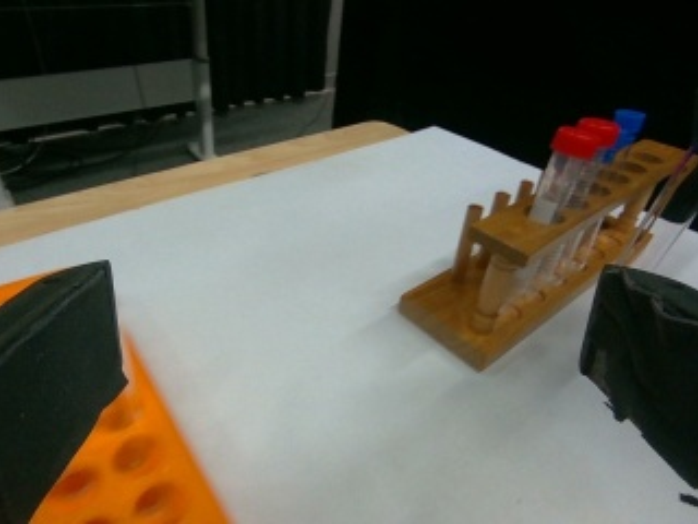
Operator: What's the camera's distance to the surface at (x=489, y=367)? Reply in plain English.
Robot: The surface at (x=489, y=367) sits 29.3 centimeters from the camera.
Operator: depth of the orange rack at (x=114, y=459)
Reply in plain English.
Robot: Looking through the camera, the orange rack at (x=114, y=459) is about 16.5 centimeters away.
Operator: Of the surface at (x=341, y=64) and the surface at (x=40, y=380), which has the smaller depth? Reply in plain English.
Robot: Of the surface at (x=341, y=64) and the surface at (x=40, y=380), nearest the camera position is the surface at (x=40, y=380).
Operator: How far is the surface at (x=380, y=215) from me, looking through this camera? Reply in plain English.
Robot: The surface at (x=380, y=215) has a depth from the camera of 42.9 centimeters.
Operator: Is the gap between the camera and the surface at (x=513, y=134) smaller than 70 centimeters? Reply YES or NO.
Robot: NO.
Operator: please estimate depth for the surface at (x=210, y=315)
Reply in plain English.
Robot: The scene depth at the surface at (x=210, y=315) is 29.9 centimeters.
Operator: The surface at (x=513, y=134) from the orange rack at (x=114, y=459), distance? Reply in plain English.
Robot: A straight line from the surface at (x=513, y=134) to the orange rack at (x=114, y=459) would be 112.7 centimeters long.
